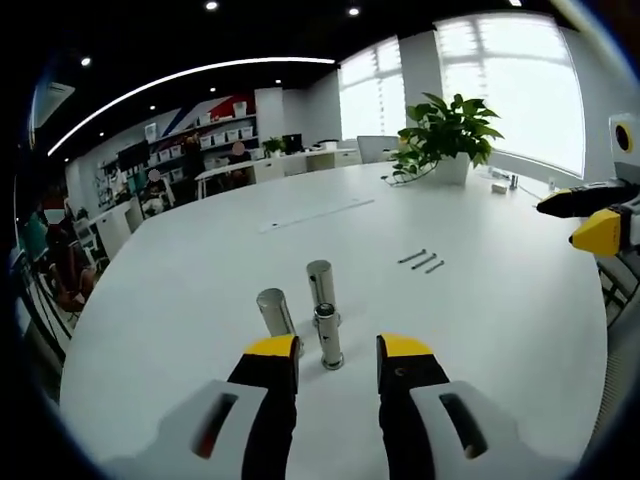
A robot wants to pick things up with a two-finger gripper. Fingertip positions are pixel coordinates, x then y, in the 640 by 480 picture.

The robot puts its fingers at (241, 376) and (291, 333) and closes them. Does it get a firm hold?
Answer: No

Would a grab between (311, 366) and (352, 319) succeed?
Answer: Yes

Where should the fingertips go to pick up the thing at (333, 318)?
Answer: [[306, 340], [353, 337]]

